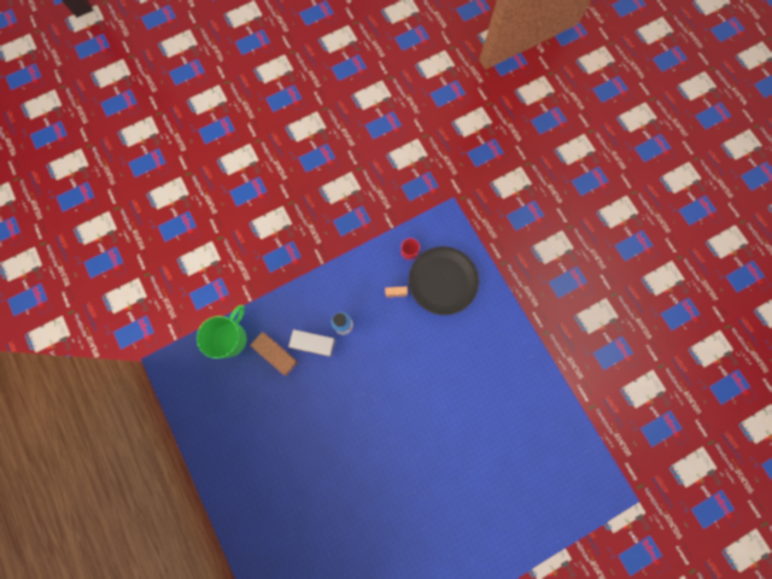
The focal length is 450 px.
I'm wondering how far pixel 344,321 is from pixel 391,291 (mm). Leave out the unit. 161
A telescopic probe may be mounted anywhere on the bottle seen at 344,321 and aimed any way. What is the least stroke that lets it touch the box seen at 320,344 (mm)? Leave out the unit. 18
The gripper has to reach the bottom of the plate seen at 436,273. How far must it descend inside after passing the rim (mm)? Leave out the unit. 20
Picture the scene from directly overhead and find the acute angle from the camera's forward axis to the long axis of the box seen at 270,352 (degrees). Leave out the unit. 51
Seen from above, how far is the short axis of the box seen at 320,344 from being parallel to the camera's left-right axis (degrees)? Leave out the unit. 79
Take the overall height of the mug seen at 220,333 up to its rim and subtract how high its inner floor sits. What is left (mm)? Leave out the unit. 76
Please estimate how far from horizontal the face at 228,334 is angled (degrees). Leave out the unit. 0
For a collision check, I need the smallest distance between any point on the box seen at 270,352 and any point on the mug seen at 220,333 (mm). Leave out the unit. 18
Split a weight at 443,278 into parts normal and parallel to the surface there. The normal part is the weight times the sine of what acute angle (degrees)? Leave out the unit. 90
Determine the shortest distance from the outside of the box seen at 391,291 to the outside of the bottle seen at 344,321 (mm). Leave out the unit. 105
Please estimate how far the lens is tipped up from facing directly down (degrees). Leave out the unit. 11
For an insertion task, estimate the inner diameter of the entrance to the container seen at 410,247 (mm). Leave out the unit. 43
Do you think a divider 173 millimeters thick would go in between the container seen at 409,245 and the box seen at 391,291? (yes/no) No
